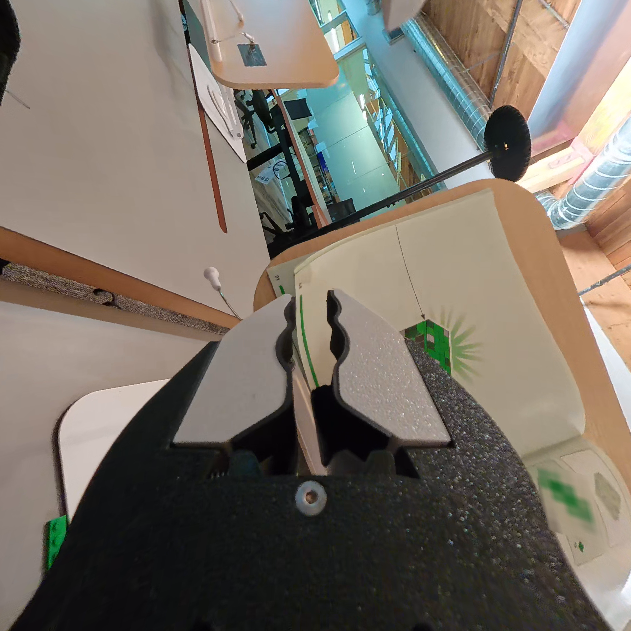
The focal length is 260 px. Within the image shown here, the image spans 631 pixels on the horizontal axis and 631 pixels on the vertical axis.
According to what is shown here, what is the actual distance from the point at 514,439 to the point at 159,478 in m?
0.221

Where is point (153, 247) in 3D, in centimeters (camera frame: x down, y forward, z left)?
(-6.8, 26.5, 16.2)

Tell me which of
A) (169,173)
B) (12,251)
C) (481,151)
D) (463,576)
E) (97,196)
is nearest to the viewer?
(463,576)

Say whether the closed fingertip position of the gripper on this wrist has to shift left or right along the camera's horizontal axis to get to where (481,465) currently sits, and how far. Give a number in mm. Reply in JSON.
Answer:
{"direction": "right", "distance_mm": 38}

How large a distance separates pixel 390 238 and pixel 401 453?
161 mm

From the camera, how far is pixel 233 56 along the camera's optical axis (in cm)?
48.0

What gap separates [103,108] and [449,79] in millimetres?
4417

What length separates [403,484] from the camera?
0.170 ft

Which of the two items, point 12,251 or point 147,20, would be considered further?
point 147,20

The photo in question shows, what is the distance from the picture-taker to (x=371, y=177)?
14.509 feet

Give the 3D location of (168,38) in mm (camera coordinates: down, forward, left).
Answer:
(-521, 498, 277)

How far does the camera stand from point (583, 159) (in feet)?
7.184

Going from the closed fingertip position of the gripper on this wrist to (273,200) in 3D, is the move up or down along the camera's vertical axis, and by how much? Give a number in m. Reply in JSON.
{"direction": "up", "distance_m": 1.778}

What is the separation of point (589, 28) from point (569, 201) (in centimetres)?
113.2

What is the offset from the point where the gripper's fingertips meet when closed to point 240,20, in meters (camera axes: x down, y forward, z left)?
(-0.573, 0.379, 0.147)

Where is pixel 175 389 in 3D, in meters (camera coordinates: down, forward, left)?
(0.021, 0.076, 0.040)

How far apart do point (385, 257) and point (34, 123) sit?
277mm

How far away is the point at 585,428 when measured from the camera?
0.192m

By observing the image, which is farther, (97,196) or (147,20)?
(147,20)

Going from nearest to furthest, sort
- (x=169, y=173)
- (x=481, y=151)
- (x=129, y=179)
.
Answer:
(x=129, y=179) → (x=169, y=173) → (x=481, y=151)

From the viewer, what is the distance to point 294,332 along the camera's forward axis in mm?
178

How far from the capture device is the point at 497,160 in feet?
5.198

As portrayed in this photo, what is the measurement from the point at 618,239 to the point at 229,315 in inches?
165.21

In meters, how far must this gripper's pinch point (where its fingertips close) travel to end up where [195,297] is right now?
0.205

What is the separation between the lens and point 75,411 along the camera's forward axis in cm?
19.4

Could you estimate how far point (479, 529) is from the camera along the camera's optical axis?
0.046m

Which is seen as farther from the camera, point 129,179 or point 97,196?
point 129,179
